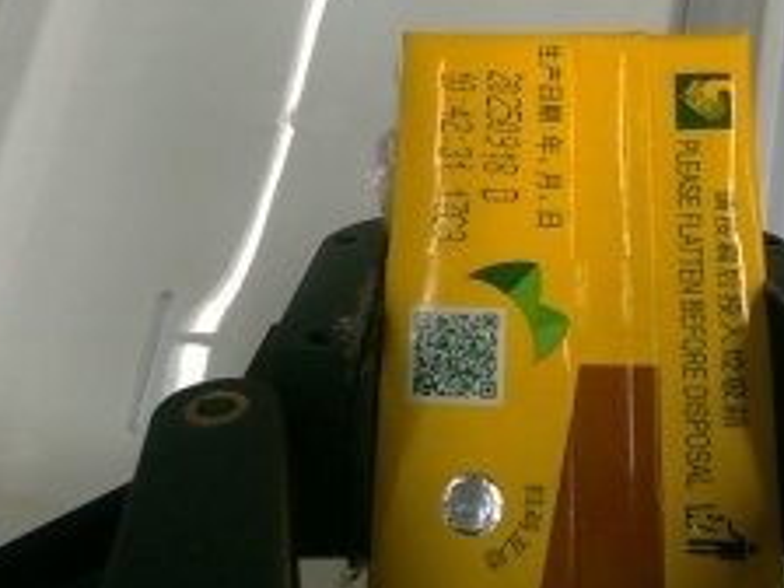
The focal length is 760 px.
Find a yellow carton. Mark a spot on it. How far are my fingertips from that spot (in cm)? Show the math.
Where the fingertips would meet: pixel (547, 281), depth ≈ 11.4 cm
Yellow carton: pixel (579, 463), depth ≈ 7.9 cm
Ahead = object depth − fingertip depth = 7.9 − 11.4 = -3.5 cm
Right of the fingertips ≈ 0.0 cm
Down from the fingertips ≈ 1.7 cm
Total distance = √(ahead² + right² + down²) = √((-3.5)² + 0.0² + 1.7²) = 3.9 cm
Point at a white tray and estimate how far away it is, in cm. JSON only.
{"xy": [26, 236], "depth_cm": 19.7}
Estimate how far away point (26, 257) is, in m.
0.196
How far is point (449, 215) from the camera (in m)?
0.086
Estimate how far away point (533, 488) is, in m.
0.078
